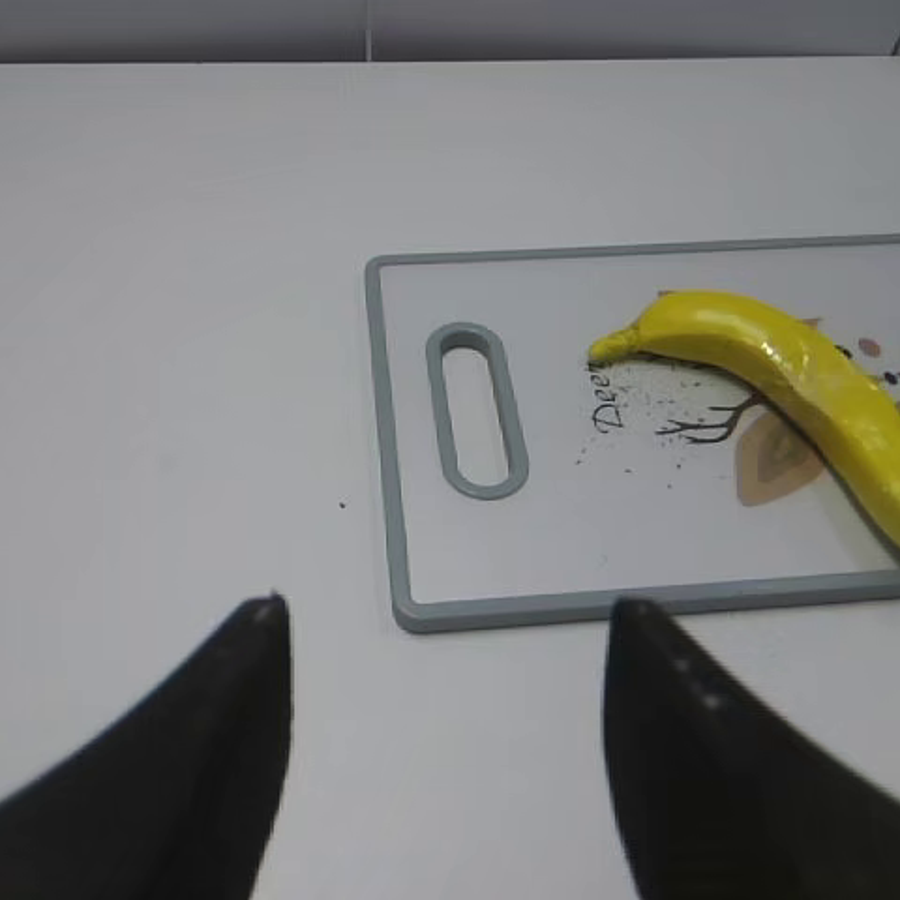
Hey, how wide's the handle in centimetres? Tell me briefly.
4.0 centimetres
From where this photo was taken, how far away is the cutting board in centimetres? Tell me briefly.
Around 42.6 centimetres.
